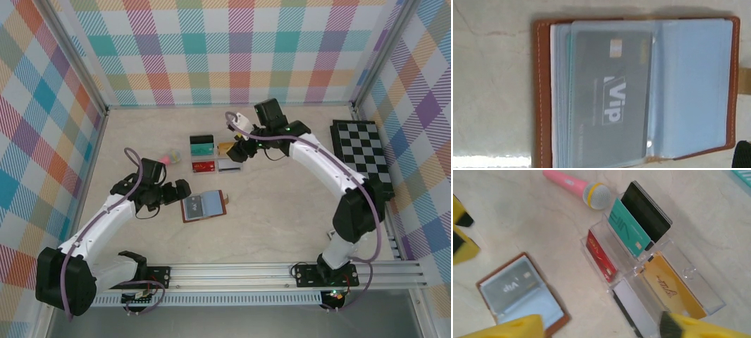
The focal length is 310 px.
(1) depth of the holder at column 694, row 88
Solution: 8.5 inches
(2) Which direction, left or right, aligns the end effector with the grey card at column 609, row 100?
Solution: right
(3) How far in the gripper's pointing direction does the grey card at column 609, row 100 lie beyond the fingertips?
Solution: 3.4 inches
